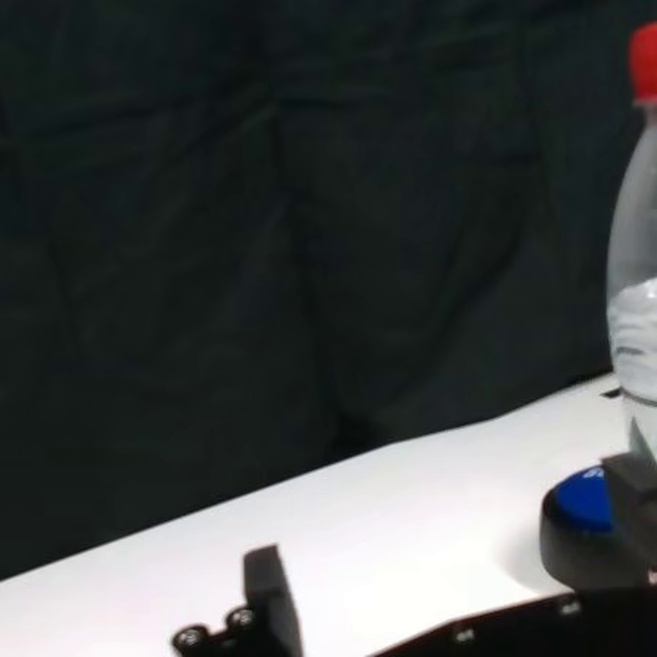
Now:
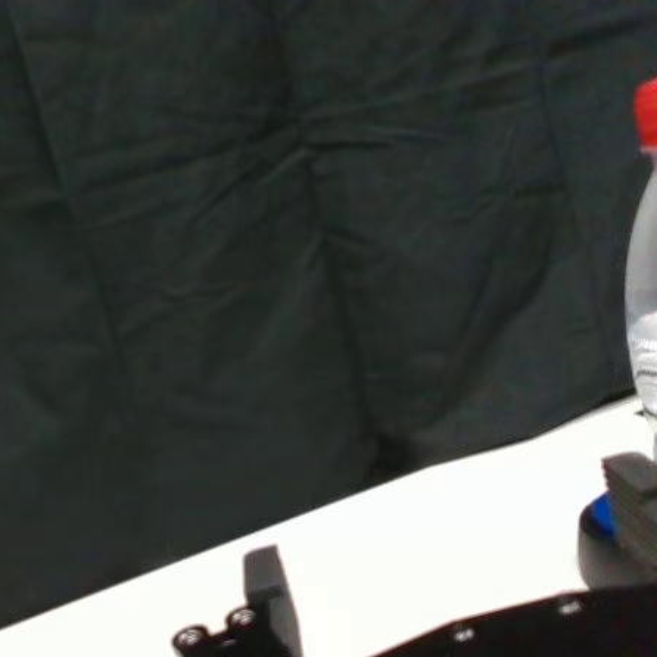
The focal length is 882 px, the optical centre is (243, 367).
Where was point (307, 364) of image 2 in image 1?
[268, 334]
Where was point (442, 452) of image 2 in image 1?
[405, 430]
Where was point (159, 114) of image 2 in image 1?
[119, 60]
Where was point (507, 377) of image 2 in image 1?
[474, 354]
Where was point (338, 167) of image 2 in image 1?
[307, 127]
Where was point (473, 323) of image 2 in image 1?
[442, 297]
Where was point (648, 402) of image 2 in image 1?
[627, 383]
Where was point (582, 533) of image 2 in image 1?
[545, 519]
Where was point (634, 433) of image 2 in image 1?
[600, 415]
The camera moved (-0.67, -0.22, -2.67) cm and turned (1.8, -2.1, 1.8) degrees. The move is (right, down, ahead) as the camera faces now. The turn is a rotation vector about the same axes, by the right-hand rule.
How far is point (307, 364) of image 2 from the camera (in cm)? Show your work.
In image 1: (268, 334)
Lens distortion: small
Without the rotation = (268, 334) rotated by (-1.8, 2.1, -1.8) degrees = (300, 360)
Disparity in x = 300 − 307 = -7 px, too small to triangulate
Depth by eye ≈ 62.8 cm
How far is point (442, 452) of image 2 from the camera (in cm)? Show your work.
In image 1: (405, 430)
Lens distortion: small
Without the rotation = (405, 430) rotated by (-1.8, 2.1, -1.8) degrees = (441, 453)
Disparity in x = 441 − 442 = -1 px, too small to triangulate
Depth by eye ≈ 66.0 cm
